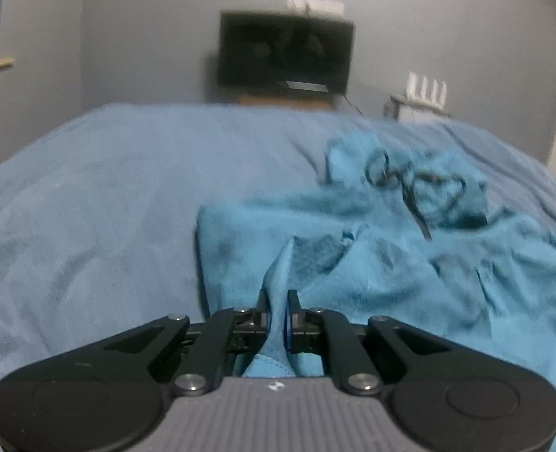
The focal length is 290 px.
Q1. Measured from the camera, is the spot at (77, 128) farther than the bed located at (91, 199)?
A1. yes

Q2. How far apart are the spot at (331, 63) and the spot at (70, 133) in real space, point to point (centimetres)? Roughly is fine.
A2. 141

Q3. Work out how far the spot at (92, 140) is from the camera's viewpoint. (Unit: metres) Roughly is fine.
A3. 0.54

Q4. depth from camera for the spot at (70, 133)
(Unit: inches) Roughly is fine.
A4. 23

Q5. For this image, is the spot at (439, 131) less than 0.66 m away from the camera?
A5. no

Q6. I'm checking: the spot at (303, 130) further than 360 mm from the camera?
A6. yes

